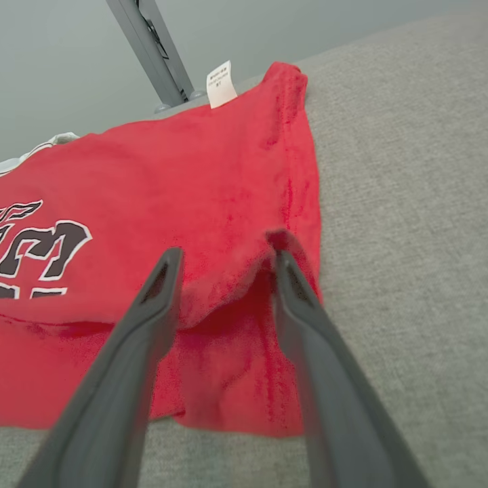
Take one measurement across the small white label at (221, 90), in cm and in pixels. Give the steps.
Physical span ≈ 2.9 cm
Opposite edges: (216, 69), (224, 104)
Span in pixels = √((224 − 216)² + (104 − 69)²) = 36 px
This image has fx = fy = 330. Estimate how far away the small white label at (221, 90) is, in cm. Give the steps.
Distance from the camera = focal length × physical span / span in pixels = 330 × 2.9 / 36 = 26.6 cm
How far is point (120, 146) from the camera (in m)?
0.27
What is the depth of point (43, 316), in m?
0.17
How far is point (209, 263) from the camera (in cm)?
16.4
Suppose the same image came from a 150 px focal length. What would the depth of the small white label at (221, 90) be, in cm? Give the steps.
Distance from the camera = focal length × physical span / span in pixels = 150 × 2.9 / 36 = 12.1 cm
